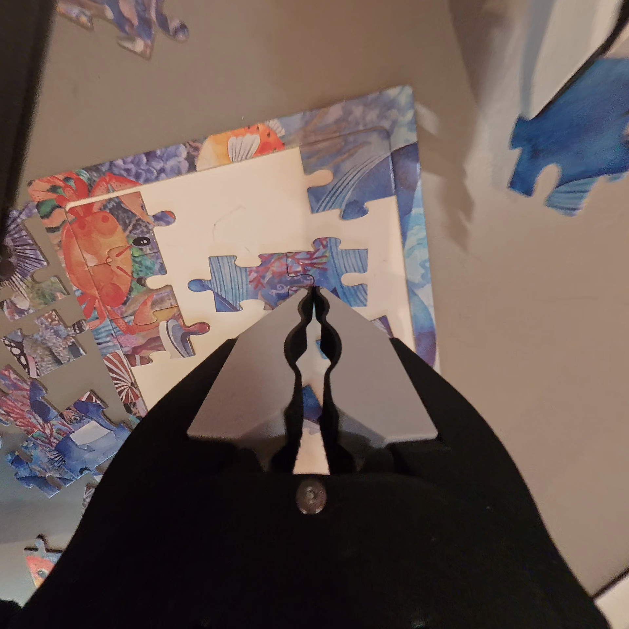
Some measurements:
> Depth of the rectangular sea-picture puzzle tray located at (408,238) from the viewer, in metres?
0.150 m.
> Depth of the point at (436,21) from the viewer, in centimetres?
12.5 cm.
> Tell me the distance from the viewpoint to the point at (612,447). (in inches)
7.0 in.
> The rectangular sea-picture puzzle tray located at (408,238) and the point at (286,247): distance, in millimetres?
70 mm.
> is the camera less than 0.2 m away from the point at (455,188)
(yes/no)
Yes.
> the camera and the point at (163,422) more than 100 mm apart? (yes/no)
No.
